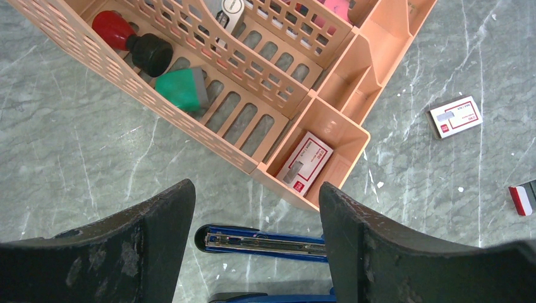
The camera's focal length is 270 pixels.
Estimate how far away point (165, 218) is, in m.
0.105
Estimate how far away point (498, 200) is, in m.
0.354
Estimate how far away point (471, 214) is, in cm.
34.5
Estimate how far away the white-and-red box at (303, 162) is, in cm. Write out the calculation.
Actual size ~ 3.8 cm
Endpoints: (291, 154), (318, 173)
Apparent size = sqrt((318 - 291)**2 + (173 - 154)**2) = 33 px
Depth = focal length * actual size / apparent size = 270 * 3.8 / 33 = 31.1 cm
